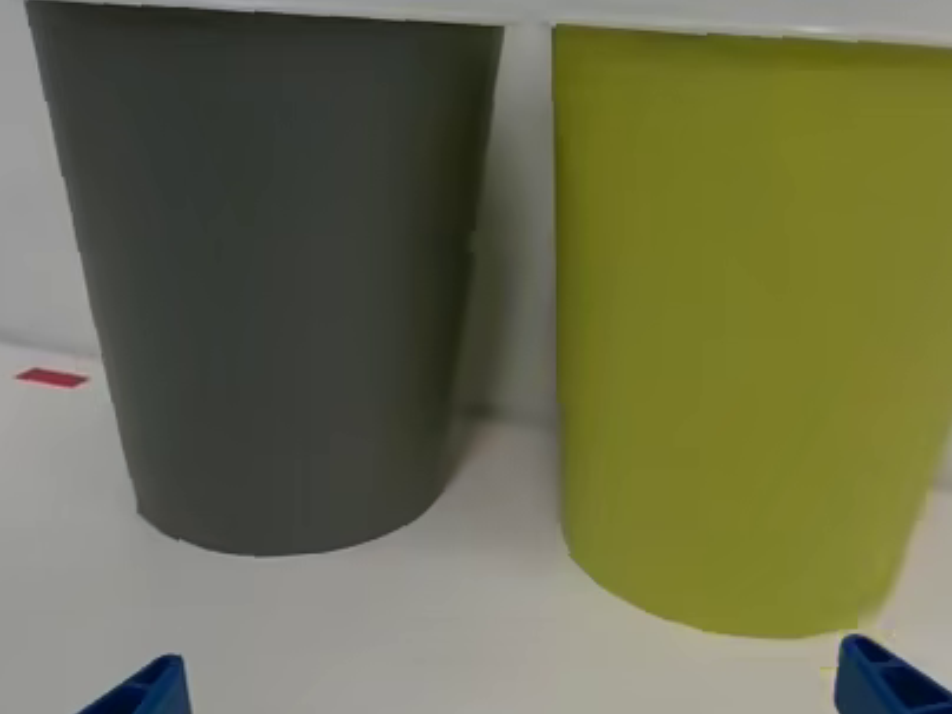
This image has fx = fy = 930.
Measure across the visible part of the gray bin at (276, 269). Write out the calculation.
Actual size ≈ 16.2 cm
Edge pixels: (86, 274), (465, 296)
Size in the image = sqrt((465 - 86)^2 + (296 - 274)^2) = 380 px
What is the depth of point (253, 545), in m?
0.416
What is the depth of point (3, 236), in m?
0.622
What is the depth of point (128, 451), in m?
0.434
